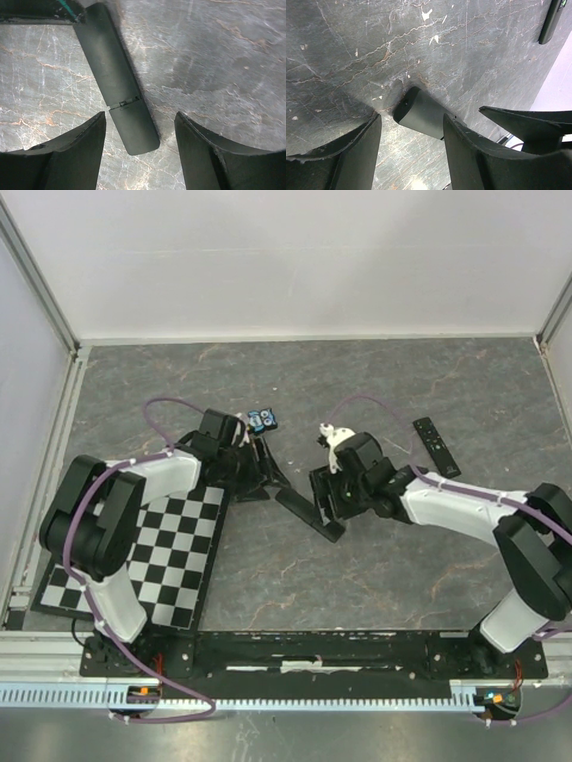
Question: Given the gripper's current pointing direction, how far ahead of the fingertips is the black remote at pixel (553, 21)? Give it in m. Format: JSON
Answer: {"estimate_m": 0.220}

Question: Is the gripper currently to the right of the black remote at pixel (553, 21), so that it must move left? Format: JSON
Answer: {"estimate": false}

